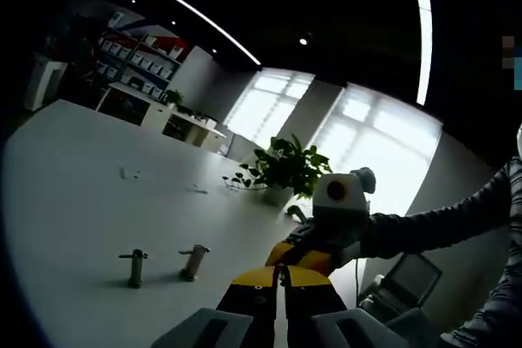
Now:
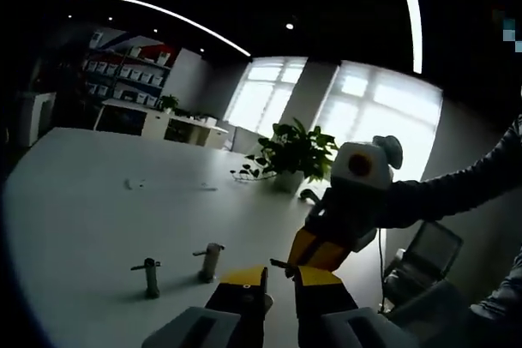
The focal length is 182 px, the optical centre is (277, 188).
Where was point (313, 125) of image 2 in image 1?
[310, 144]
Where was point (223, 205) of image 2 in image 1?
[211, 209]
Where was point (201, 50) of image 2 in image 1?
[214, 50]
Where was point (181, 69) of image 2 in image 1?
[191, 66]
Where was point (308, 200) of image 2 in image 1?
[294, 216]
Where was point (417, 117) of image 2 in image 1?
[414, 147]
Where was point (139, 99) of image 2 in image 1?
[145, 88]
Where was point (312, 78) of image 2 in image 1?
[316, 96]
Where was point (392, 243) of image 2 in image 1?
[370, 271]
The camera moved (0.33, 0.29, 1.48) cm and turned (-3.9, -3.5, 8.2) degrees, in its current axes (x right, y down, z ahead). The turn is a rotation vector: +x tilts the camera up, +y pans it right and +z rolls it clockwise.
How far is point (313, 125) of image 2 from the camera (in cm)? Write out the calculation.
In image 1: (310, 144)
Lens distortion: small
Corrected for the turn = (310, 144) rotated by (3.9, 3.5, -8.2) degrees = (315, 125)
Parallax in x = 315 − 313 = 2 px, too small to triangulate
Depth by eye ≈ 269.6 cm
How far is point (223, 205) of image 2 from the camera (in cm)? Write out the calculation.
In image 1: (211, 209)
Lens distortion: small
Corrected for the turn = (211, 209) rotated by (3.9, 3.5, -8.2) degrees = (226, 204)
Parallax in x = 226 − 223 = 3 px, too small to triangulate
Depth by eye ≈ 50.0 cm
